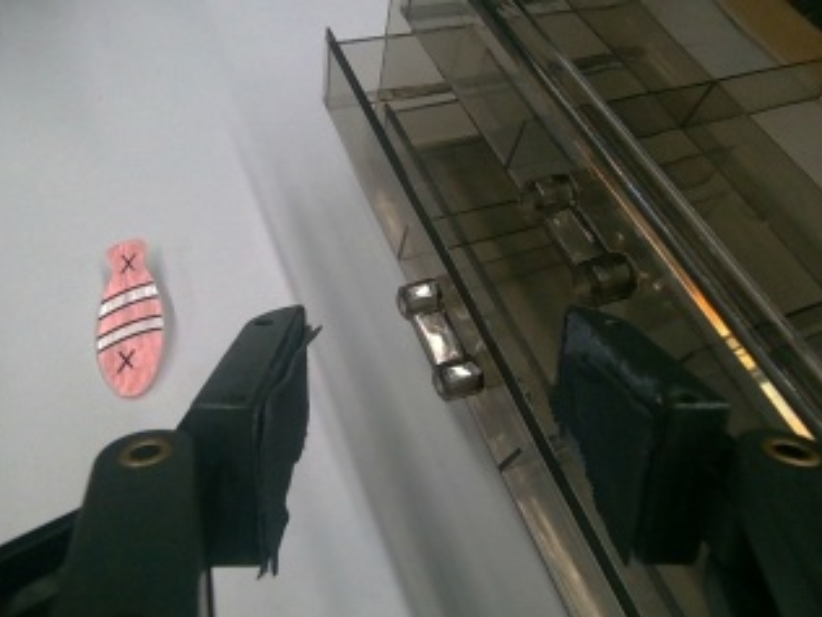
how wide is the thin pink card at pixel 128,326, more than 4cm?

no

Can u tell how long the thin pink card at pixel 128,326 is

approx. 5.7cm

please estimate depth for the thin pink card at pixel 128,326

approx. 19.4cm

